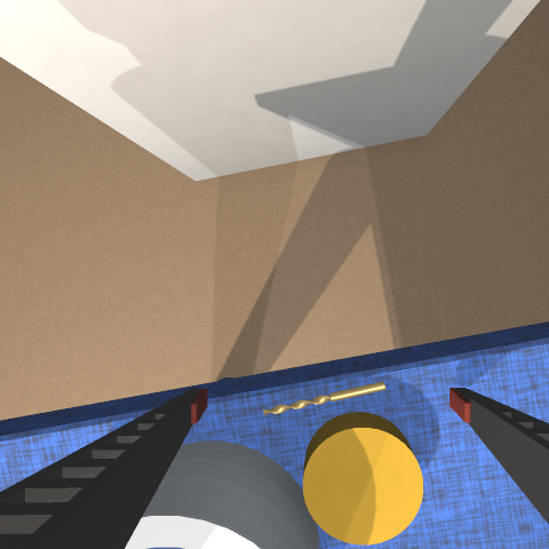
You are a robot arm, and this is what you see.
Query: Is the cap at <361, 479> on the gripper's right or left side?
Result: right
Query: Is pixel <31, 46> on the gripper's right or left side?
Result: left
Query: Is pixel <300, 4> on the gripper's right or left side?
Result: left
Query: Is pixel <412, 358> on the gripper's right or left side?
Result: right
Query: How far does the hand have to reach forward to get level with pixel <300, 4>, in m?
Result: 0.199 m
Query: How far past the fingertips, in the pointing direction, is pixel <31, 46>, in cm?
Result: 18.9 cm
